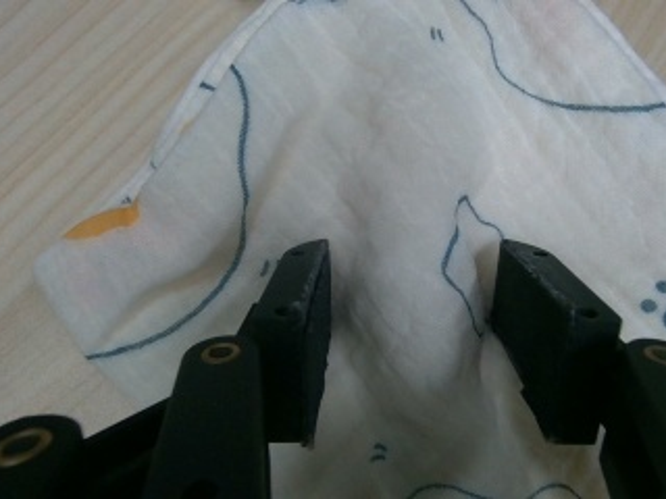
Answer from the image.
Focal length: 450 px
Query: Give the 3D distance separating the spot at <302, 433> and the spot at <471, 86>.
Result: 3.3 inches.
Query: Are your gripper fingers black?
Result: Yes, they are black.
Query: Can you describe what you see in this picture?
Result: A white cloth with blue line drawings lies rumpled on a light wood-look surface, with my two black gripper fingers over it.
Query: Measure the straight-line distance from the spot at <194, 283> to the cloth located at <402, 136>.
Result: 2.2 inches.
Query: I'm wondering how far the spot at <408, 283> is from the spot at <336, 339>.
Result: 0.8 inches.
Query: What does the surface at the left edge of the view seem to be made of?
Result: Light wood or wood-look material
